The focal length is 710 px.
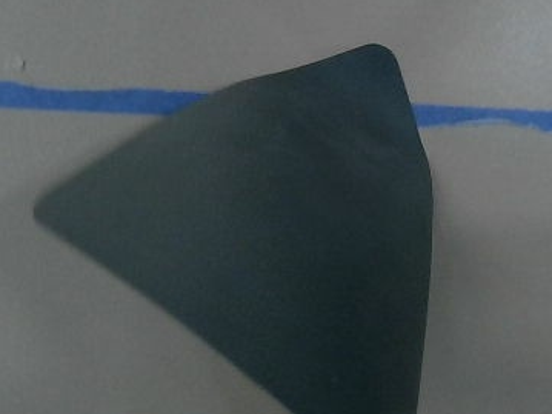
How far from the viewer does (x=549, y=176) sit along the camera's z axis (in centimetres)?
31.1

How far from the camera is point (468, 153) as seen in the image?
0.993 feet

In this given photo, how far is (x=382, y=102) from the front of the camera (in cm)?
27.8

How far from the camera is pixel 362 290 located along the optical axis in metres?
0.191

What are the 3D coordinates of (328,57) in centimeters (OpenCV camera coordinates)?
(2.1, -6.1, 28.5)

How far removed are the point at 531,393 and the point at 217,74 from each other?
20.2 centimetres

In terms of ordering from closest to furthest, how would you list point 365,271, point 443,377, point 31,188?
1. point 365,271
2. point 31,188
3. point 443,377

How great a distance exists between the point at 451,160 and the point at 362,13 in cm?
7.4

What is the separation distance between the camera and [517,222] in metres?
0.312

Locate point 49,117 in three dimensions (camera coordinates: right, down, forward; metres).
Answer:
(-0.084, -0.033, 0.270)

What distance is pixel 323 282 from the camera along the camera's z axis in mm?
186

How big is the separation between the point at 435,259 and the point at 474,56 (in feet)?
0.295

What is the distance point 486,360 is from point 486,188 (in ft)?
0.256

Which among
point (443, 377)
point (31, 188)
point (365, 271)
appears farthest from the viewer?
point (443, 377)

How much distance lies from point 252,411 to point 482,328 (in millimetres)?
107

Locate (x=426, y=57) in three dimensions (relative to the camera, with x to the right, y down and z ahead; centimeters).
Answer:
(6.4, -6.3, 29.4)

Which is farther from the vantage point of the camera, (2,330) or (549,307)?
(549,307)

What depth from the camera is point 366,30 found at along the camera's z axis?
0.946ft

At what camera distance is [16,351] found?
27.9 cm

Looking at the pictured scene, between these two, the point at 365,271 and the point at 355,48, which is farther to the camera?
the point at 355,48

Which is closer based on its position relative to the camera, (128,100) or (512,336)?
(128,100)

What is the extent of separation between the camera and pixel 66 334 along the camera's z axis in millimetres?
282
